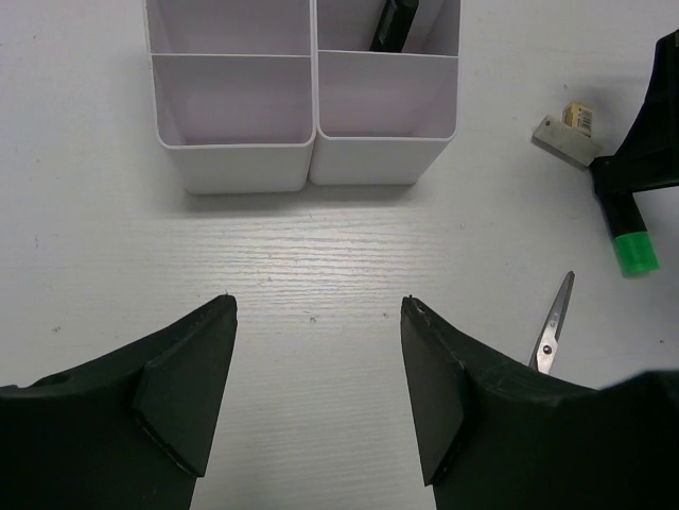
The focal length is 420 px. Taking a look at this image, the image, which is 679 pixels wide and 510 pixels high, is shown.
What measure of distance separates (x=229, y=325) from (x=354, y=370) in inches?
6.70

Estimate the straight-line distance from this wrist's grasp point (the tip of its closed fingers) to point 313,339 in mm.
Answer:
152

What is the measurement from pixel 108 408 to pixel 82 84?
1.119 ft

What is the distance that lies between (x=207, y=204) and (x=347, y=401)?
175 mm

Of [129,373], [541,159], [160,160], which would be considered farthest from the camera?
[541,159]

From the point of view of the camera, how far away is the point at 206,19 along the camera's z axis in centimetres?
27.1

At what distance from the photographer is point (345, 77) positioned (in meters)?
0.27

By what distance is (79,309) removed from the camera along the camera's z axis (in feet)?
0.92

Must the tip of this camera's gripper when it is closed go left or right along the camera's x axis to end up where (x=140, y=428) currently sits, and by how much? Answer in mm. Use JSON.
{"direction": "left", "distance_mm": 31}

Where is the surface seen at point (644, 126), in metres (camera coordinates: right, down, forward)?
(0.241, -0.102, 0.317)

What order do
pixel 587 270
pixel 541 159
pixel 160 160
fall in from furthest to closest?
1. pixel 541 159
2. pixel 587 270
3. pixel 160 160

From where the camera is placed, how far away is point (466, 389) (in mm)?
77

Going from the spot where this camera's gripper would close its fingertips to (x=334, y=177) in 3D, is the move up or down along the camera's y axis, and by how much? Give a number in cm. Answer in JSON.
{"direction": "up", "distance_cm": 7.8}

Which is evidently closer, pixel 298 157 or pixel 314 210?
pixel 298 157

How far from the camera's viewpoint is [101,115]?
0.32 meters

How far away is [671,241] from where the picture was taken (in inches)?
14.20

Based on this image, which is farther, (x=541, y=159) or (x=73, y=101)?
(x=541, y=159)

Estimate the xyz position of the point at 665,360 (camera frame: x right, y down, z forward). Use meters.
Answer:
(0.268, 0.082, 0.331)

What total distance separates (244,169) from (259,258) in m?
0.07

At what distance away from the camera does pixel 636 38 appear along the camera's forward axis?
1.374ft

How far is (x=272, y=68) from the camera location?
252 millimetres

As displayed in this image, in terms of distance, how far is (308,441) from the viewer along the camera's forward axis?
0.911ft

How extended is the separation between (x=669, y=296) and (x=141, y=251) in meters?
0.42

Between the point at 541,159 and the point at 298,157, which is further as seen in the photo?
the point at 541,159

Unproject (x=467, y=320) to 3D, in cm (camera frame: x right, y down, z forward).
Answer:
(10.3, 4.6, 31.6)

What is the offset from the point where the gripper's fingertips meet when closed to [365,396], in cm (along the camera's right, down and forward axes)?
(2.9, 7.9, 14.1)

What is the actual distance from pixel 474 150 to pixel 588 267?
0.444 ft
